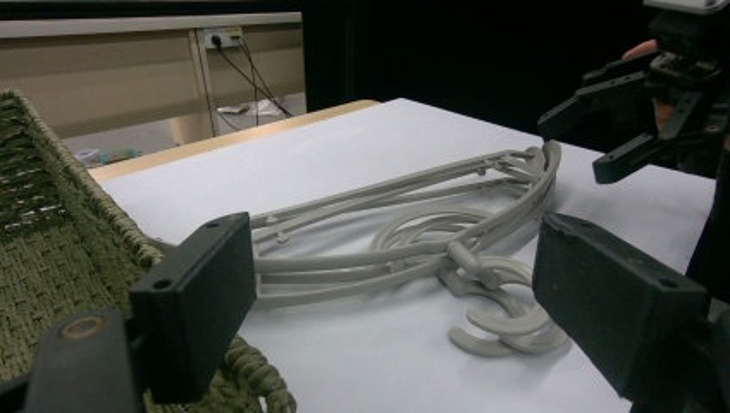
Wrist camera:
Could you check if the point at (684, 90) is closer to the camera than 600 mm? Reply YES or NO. YES
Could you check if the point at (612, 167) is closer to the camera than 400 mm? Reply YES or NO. YES
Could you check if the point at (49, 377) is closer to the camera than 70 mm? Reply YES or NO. YES
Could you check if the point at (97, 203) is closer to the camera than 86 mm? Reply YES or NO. NO
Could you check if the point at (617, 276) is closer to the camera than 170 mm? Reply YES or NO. YES
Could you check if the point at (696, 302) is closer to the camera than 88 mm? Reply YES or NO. YES
